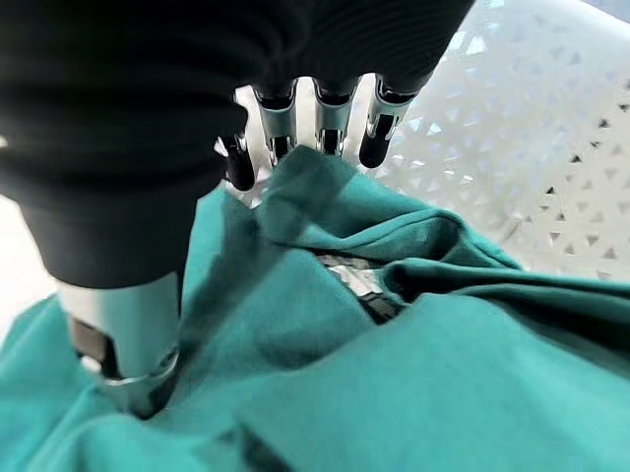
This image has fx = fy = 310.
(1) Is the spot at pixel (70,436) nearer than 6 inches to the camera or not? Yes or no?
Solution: Yes.
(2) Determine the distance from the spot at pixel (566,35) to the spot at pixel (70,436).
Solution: Straight-line distance, the spot at pixel (566,35) to the spot at pixel (70,436): 9.4 inches.
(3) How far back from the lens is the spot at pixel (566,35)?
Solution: Measured from the camera, the spot at pixel (566,35) is 5.5 inches away.
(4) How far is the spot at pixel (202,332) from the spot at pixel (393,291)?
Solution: A string stretched from the spot at pixel (202,332) to the spot at pixel (393,291) would measure 2.4 inches.
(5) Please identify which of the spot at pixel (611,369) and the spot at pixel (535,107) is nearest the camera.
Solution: Of the two, the spot at pixel (611,369) and the spot at pixel (535,107), the one nearest the camera is the spot at pixel (611,369).
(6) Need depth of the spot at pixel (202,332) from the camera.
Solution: The camera's distance to the spot at pixel (202,332) comes out to 3.8 inches.
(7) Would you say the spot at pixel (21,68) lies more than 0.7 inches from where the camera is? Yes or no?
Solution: Yes.
